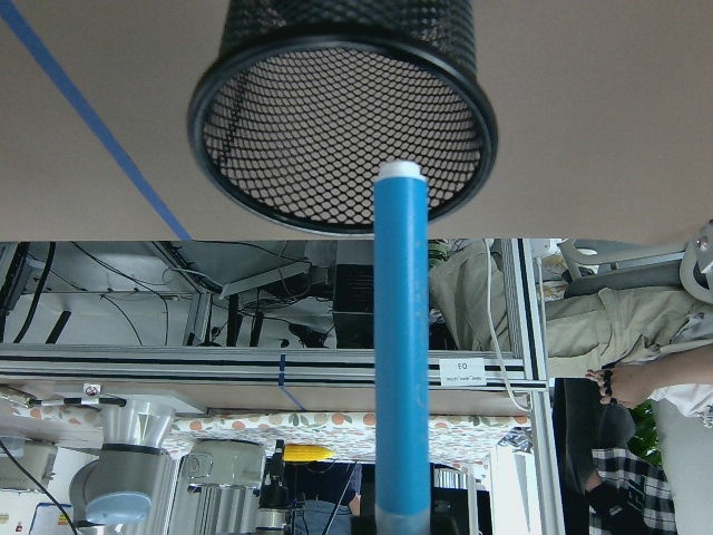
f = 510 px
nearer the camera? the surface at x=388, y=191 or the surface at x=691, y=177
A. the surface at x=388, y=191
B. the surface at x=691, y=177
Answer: A
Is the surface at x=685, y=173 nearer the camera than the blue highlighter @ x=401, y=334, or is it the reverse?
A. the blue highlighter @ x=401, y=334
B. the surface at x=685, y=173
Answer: A
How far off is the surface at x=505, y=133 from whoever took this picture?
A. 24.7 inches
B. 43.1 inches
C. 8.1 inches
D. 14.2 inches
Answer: D
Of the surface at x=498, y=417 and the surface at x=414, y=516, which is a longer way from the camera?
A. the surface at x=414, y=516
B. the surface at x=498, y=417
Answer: B
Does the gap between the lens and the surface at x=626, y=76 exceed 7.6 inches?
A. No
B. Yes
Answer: B
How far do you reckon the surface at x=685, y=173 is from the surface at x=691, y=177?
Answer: 0.4 inches.
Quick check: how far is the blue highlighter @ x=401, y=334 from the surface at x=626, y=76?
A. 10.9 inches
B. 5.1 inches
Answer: A
